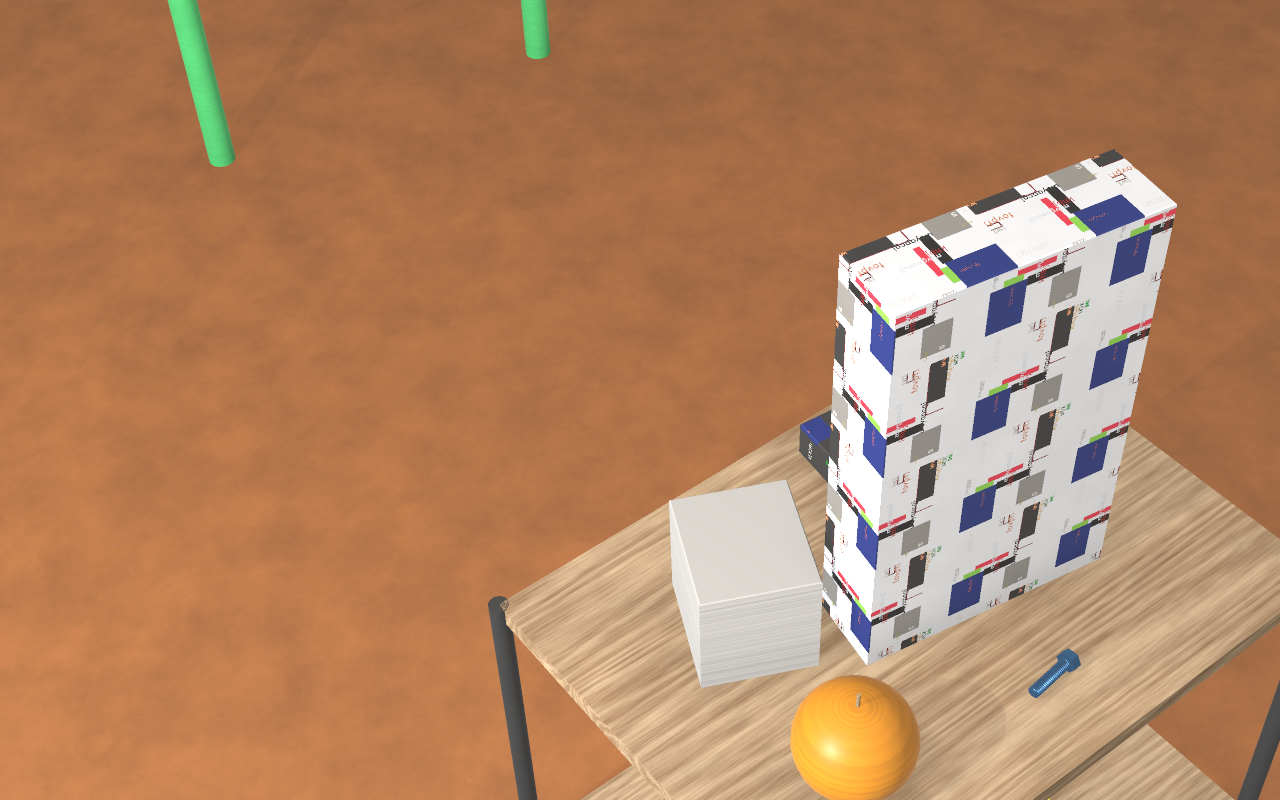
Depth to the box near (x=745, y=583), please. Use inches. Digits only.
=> 43.3
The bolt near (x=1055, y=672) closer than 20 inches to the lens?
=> Nope
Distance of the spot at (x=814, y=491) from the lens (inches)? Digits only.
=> 49.5
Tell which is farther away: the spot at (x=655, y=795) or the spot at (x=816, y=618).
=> spot at (x=655, y=795)
